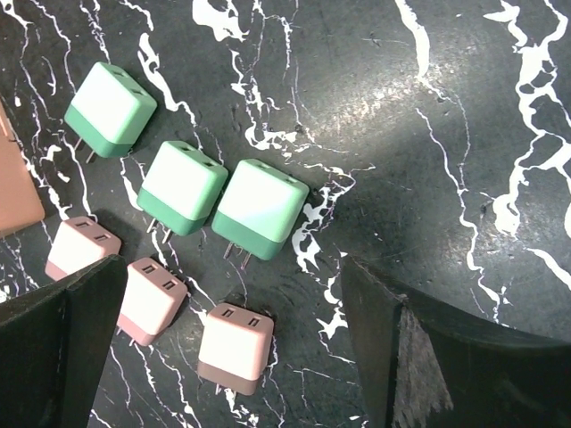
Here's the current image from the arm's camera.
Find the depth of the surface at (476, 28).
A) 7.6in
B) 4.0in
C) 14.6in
A
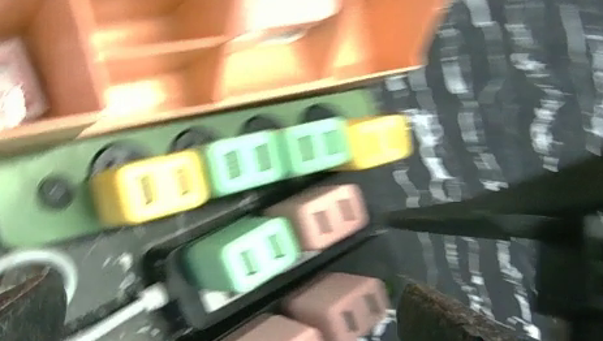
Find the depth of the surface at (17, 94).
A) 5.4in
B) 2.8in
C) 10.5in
C
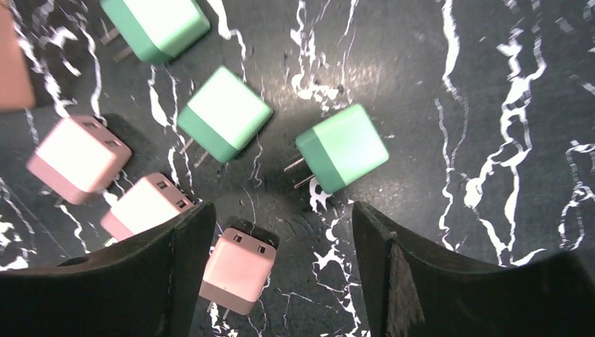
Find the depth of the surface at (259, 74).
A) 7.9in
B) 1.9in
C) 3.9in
A
